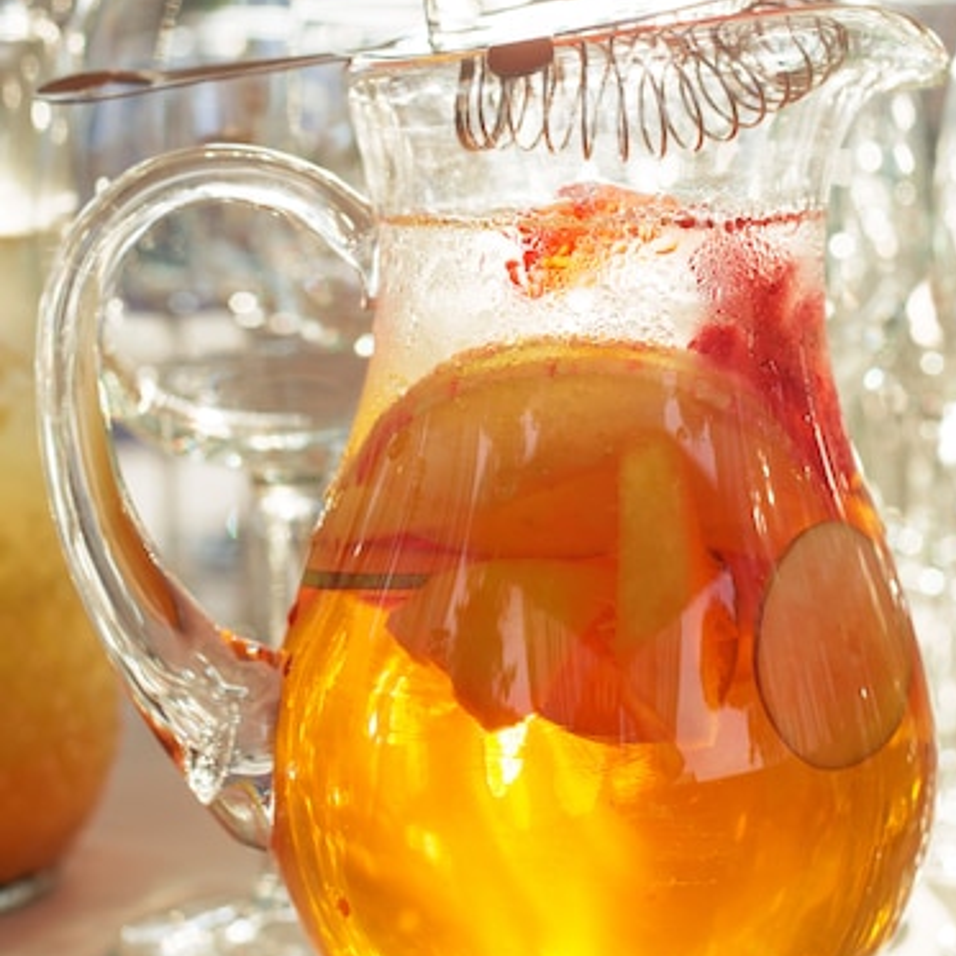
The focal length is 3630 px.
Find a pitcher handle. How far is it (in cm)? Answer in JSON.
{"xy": [98, 506], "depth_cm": 72.1}
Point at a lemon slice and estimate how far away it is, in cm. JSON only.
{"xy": [834, 647], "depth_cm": 68.2}
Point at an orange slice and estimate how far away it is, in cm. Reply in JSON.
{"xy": [562, 454], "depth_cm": 67.3}
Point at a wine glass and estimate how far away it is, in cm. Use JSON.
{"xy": [244, 301], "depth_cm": 83.1}
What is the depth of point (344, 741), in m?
0.682
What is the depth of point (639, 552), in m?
0.667
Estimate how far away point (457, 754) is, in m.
0.665
